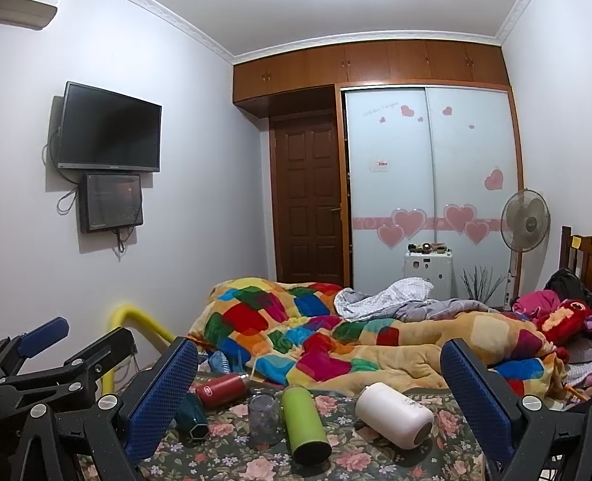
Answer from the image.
Prompt: Find a dark teal cup. Give the pixel, then the depth in millimetres.
Response: (193, 417), 453mm

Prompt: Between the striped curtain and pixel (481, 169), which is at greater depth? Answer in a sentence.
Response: This photo doesn't show any striped curtain.

Prompt: Am I right that pixel (275, 349) is closer to the camera than the red bottle, or not?
Response: no

